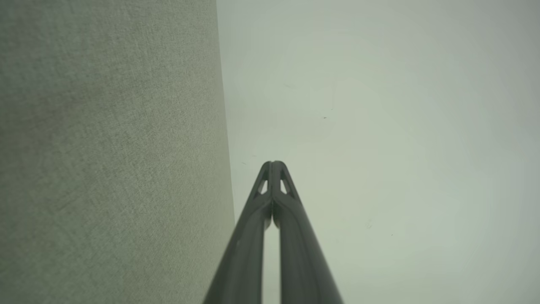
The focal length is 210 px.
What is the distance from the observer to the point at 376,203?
63.6 cm

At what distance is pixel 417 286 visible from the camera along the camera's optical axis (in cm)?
75.0

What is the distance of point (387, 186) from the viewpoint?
0.607m

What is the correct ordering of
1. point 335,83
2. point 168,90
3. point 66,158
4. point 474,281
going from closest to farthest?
point 66,158 < point 168,90 < point 335,83 < point 474,281

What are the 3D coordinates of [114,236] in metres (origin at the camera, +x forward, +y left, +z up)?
(0.132, 0.101, -0.060)

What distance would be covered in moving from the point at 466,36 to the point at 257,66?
1.573 ft

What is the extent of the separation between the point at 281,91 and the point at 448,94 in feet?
1.336

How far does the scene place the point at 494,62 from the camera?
0.434m

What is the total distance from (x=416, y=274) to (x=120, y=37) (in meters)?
1.028

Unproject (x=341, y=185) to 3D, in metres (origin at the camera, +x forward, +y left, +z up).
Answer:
(0.626, -0.224, -0.122)

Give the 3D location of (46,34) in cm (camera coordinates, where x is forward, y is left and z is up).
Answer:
(8.1, 9.4, 4.7)

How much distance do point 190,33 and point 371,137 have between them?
516 millimetres

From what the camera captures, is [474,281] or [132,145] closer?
[132,145]

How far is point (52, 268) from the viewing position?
0.097 metres

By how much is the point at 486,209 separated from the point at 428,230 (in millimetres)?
174

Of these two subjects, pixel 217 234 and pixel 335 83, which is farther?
pixel 335 83

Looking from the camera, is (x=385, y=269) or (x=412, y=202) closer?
(x=412, y=202)

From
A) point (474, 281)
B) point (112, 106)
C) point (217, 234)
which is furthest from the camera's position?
point (474, 281)

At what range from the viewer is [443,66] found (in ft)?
1.499

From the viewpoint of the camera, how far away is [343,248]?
0.723 metres

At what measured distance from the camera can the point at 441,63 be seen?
1.492 feet

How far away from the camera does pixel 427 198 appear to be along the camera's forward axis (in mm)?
596

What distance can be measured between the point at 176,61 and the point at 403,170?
631 mm
